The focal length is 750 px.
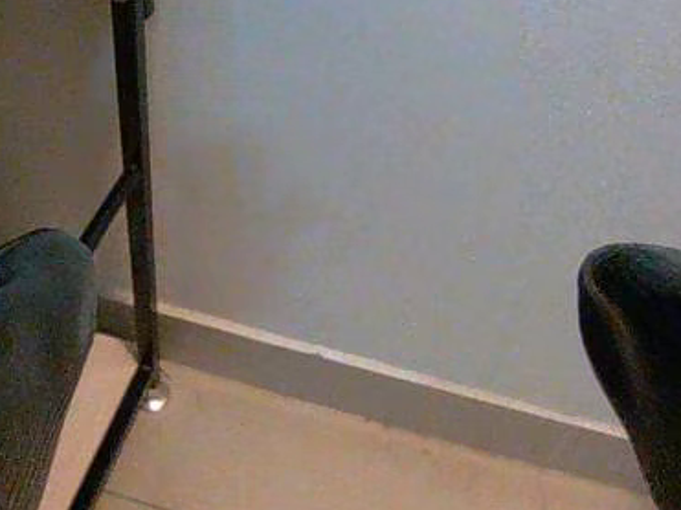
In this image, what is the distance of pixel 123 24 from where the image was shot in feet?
1.939

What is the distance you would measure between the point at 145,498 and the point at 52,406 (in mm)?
848

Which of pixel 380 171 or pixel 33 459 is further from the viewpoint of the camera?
pixel 380 171

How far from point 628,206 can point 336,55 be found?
0.289 m

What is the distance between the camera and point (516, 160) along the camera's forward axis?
0.659 metres

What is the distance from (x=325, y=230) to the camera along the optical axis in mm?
763

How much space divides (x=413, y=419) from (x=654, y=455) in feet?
2.927

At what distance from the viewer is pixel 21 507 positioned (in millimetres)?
76

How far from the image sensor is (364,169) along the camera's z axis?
0.698 meters

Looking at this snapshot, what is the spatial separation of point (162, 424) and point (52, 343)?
0.892 m

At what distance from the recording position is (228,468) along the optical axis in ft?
2.965

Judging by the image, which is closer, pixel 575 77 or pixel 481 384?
pixel 575 77

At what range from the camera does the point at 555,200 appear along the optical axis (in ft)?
2.227

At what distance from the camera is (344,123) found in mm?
666

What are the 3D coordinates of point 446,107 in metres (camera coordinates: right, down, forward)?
(0.091, -0.127, 0.636)

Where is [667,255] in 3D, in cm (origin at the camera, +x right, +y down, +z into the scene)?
(4.0, 0.0, 9.3)

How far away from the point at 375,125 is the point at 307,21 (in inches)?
4.48

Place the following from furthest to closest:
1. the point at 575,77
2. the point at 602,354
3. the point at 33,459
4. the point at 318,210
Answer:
the point at 318,210 → the point at 575,77 → the point at 602,354 → the point at 33,459

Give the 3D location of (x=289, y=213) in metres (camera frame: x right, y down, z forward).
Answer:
(-0.054, -0.043, 0.756)

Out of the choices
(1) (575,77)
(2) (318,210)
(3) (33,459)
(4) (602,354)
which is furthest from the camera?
(2) (318,210)

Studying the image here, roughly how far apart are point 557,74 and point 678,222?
18.2 centimetres

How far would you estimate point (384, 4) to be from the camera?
0.584 meters
